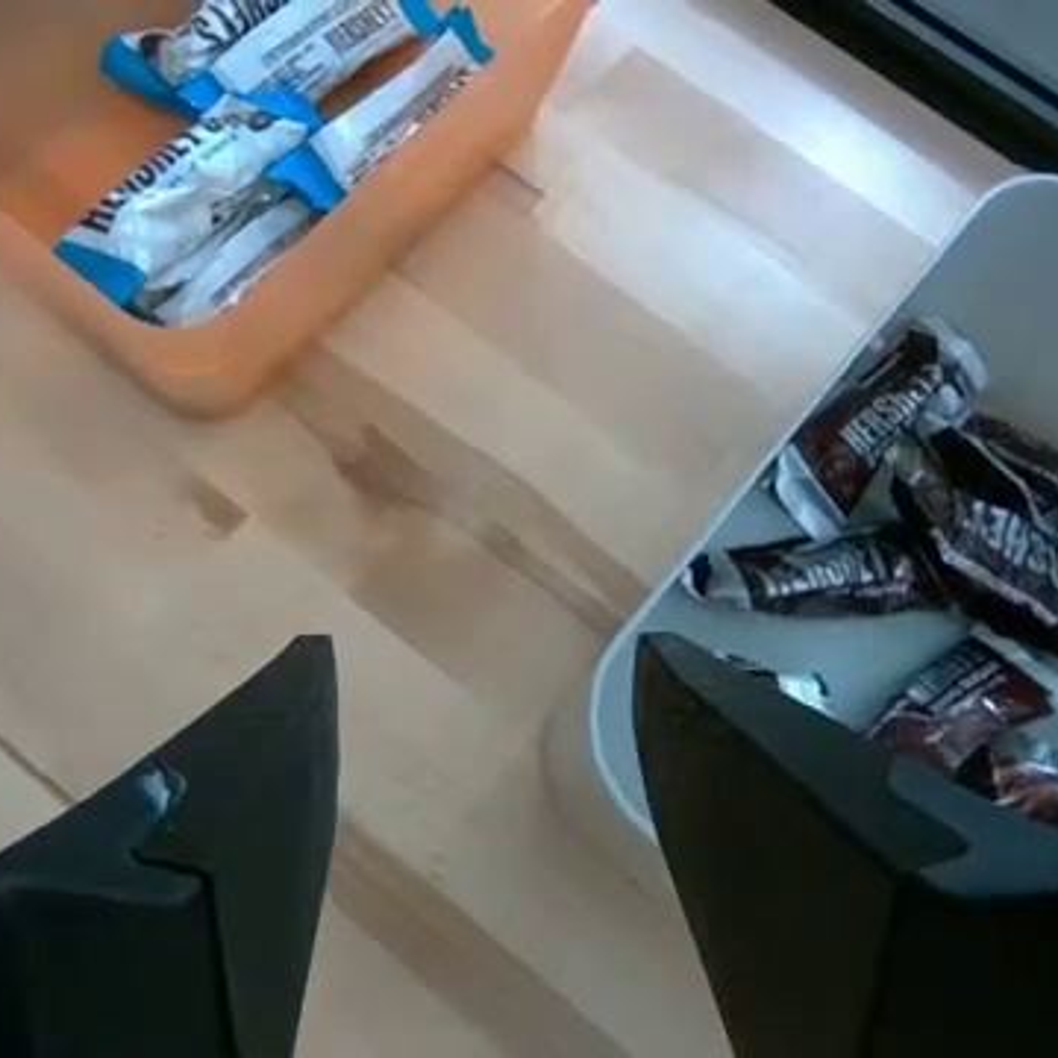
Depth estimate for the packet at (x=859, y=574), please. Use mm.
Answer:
258 mm
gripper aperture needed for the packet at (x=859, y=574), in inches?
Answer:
0.8 in
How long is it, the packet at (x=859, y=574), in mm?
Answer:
66 mm
